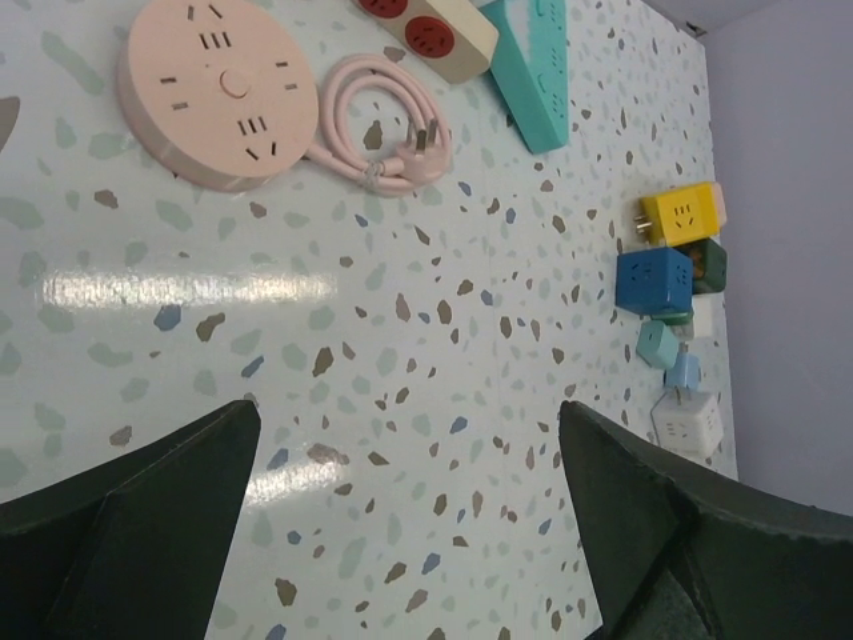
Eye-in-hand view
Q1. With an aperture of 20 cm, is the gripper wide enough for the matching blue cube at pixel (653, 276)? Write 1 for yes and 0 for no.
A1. 1

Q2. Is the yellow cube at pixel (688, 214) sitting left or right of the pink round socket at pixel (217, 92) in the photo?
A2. right

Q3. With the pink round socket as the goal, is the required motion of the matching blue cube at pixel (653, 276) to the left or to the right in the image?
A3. left

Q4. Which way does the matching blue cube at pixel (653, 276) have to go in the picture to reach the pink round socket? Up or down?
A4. up

